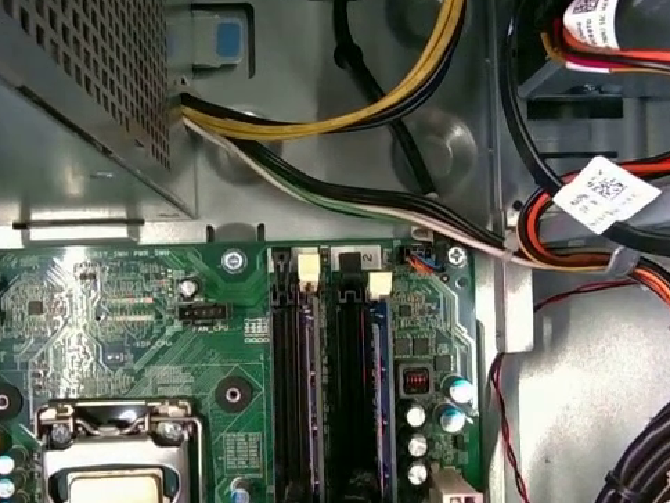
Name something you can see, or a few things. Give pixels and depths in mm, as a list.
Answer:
- white slot clips (377, 283): 161 mm

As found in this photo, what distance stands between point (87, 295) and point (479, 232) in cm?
12.7

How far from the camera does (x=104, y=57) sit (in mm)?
97

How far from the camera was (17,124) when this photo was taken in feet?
0.24

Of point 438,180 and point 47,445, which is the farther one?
point 438,180

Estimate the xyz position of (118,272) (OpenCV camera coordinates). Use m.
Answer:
(-0.071, 0.007, 0.174)

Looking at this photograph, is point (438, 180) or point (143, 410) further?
point (438, 180)

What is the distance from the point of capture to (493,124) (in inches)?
7.78

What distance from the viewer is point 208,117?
0.537ft

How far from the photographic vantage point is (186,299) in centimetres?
17.5

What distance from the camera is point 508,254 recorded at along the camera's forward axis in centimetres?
17.2

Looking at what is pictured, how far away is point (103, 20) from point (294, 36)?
109mm

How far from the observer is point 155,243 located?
18.1 centimetres

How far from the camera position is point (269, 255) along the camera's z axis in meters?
0.18

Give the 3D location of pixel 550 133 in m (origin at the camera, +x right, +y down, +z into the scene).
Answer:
(0.074, -0.040, 0.196)

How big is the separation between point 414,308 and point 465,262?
0.02 meters

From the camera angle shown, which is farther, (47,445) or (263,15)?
(263,15)

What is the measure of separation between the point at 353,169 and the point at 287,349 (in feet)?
0.23
